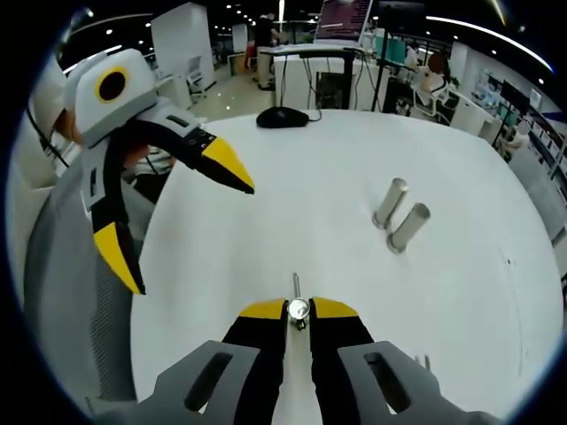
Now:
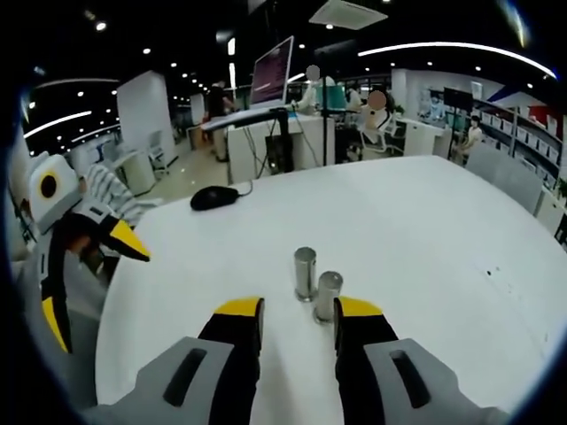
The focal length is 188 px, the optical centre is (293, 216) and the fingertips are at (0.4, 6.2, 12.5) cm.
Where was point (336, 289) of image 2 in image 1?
[422, 219]
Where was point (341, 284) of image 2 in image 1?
[426, 218]
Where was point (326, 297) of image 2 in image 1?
[411, 224]
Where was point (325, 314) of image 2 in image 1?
[400, 243]
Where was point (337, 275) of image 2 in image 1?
[426, 208]
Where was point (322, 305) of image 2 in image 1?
[401, 232]
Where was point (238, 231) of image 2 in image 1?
[312, 154]
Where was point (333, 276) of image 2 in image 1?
[423, 208]
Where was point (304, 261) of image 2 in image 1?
[402, 188]
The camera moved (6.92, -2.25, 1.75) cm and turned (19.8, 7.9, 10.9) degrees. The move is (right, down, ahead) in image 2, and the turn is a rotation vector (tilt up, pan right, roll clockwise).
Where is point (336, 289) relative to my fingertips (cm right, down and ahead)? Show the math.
In image 1: (422, 219)
Lens distortion: too large to triangulate
Estimated depth ≈ 13.1 cm
Right of the camera ≈ 3.2 cm
Down from the camera ≈ 5.5 cm
Offset = (right, down, depth) - fingertips = (3.2, 5.5, 13.1) - (0.4, 6.2, 12.5) = (2.8, -0.7, 0.6) cm
Is that point where the fingertips would close? maybe
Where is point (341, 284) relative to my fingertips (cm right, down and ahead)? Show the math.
In image 1: (426, 218)
Lens distortion: too large to triangulate
Estimated depth ≈ 13.2 cm
Right of the camera ≈ 3.7 cm
Down from the camera ≈ 5.2 cm
Offset = (right, down, depth) - fingertips = (3.7, 5.2, 13.2) - (0.4, 6.2, 12.5) = (3.3, -1.0, 0.7) cm
Is that point where the fingertips would close? maybe
